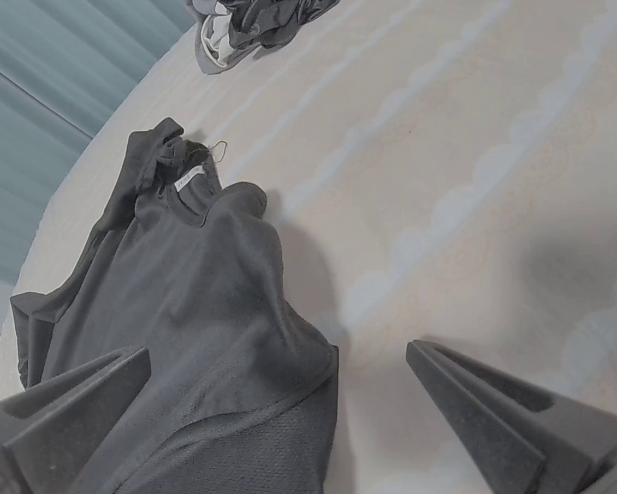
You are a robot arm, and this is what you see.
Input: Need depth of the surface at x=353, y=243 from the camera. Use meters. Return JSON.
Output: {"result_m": 0.142}
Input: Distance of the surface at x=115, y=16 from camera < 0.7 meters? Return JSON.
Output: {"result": false}
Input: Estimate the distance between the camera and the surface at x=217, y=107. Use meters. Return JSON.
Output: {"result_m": 0.303}
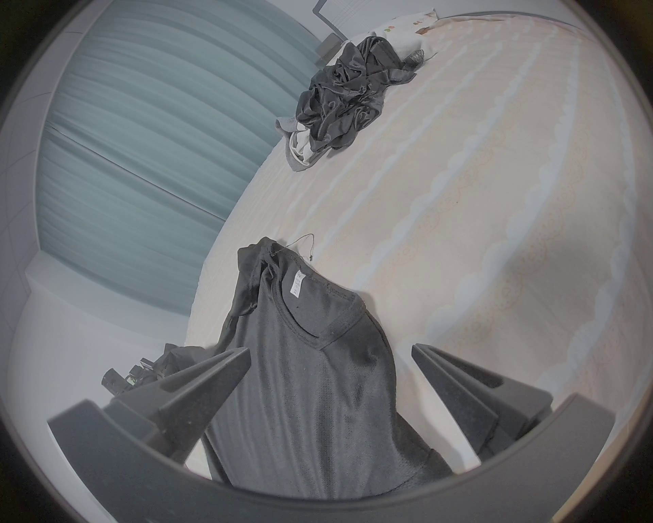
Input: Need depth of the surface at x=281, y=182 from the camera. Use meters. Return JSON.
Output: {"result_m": 0.474}
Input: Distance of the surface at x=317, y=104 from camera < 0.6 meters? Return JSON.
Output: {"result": true}
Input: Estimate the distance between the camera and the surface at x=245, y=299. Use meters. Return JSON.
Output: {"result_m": 0.283}
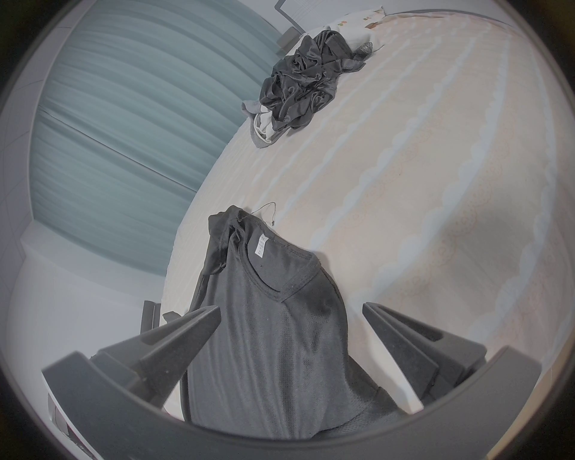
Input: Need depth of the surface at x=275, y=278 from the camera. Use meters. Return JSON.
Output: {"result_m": 0.183}
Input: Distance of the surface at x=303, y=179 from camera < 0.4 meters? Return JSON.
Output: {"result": true}
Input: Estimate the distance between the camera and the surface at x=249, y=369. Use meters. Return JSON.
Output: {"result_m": 0.149}
